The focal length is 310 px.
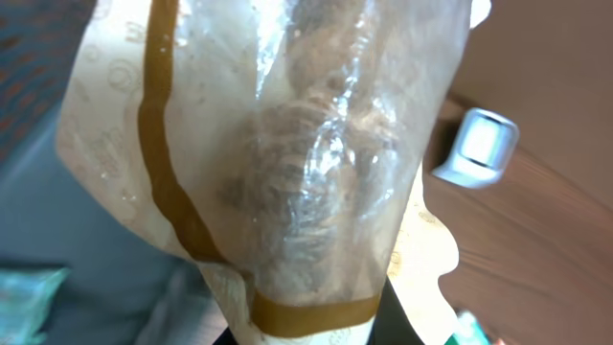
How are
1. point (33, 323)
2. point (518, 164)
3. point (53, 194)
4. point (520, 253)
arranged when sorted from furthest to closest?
point (518, 164) → point (520, 253) → point (53, 194) → point (33, 323)

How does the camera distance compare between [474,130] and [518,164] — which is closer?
[474,130]

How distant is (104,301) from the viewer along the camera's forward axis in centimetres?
37.5

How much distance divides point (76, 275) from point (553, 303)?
0.824m

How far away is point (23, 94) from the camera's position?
1.269 feet

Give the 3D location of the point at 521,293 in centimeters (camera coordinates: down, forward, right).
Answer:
(23.5, 60.2, 41.7)

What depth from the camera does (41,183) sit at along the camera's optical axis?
0.375 m

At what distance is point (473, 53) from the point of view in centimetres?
53.0

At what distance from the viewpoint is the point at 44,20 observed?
416mm

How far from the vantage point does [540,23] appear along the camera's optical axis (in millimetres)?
525

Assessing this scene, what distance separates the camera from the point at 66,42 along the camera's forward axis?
418 mm

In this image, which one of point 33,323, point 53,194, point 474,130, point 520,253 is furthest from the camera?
point 520,253

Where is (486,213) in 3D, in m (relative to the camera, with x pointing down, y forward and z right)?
(0.078, 0.611, 0.351)

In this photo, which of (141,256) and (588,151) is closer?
(141,256)

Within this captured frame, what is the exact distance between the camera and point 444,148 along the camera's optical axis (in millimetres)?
597

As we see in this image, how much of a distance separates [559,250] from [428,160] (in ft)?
1.190

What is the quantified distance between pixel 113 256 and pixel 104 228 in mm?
37

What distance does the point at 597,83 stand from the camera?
1.781 ft

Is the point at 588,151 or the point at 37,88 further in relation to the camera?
the point at 588,151

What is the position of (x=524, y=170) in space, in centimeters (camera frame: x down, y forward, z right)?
(-0.7, 66.3, 46.5)

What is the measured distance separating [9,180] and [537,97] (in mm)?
800

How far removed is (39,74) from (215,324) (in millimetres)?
402

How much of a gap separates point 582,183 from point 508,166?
195mm
